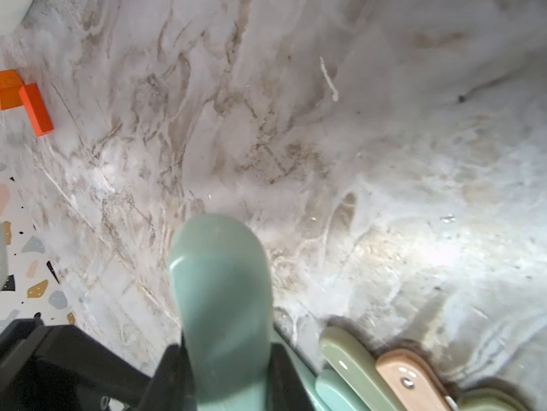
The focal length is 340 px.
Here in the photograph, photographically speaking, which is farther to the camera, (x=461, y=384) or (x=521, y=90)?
(x=461, y=384)

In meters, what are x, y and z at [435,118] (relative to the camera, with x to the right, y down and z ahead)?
(0.055, -0.029, 0.126)

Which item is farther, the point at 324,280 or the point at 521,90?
the point at 324,280

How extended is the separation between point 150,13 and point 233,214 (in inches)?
4.83

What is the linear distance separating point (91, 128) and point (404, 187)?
263 millimetres

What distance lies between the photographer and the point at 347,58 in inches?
5.23

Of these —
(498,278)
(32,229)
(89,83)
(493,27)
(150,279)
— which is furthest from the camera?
(32,229)

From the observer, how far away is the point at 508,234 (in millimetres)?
129

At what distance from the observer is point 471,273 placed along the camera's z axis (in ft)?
0.47

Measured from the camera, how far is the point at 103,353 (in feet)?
0.48

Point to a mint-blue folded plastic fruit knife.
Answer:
(220,282)

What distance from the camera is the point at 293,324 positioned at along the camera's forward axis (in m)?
0.22

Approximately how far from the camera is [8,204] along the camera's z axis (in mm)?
584

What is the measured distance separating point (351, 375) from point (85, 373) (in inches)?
5.15

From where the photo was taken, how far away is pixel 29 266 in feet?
2.01

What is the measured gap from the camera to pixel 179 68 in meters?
0.19

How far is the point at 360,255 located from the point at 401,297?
0.076ft

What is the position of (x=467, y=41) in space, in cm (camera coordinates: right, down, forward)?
(5.9, -4.8, 11.1)
